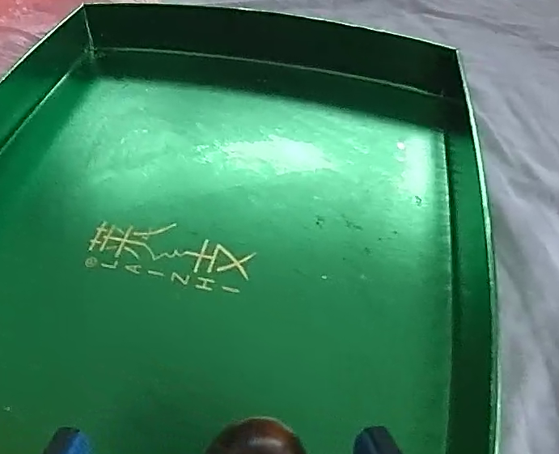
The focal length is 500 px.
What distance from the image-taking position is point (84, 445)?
0.336 ft

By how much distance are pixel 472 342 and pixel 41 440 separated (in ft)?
0.451

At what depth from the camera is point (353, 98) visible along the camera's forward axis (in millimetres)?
259

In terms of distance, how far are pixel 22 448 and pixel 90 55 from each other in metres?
0.232

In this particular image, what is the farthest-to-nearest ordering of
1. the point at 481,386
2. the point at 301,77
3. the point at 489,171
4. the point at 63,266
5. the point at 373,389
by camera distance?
1. the point at 301,77
2. the point at 489,171
3. the point at 63,266
4. the point at 373,389
5. the point at 481,386

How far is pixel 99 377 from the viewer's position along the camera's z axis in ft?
0.475

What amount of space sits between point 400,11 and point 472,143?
0.197 m

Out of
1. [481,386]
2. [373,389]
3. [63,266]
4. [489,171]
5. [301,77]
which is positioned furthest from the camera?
[301,77]

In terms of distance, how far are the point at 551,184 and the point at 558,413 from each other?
0.392 feet

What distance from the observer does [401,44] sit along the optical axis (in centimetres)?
25.2

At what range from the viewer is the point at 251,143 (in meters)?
0.226

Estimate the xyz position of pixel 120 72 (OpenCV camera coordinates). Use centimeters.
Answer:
(-8.7, -9.0, 26.5)

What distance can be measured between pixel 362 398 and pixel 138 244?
0.098 m

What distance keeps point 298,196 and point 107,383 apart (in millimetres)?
106

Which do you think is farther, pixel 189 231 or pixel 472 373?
pixel 189 231

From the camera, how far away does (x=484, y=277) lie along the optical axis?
151 millimetres

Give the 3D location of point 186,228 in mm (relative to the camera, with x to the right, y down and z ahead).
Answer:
(-36, 0, 189)

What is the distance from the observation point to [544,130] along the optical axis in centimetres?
25.2

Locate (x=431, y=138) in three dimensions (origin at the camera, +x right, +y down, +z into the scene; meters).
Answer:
(0.076, -0.045, 0.240)

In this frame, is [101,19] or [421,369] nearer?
[421,369]

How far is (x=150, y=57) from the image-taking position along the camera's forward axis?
27.7cm

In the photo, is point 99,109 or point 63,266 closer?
point 63,266

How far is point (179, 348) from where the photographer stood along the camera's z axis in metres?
0.155
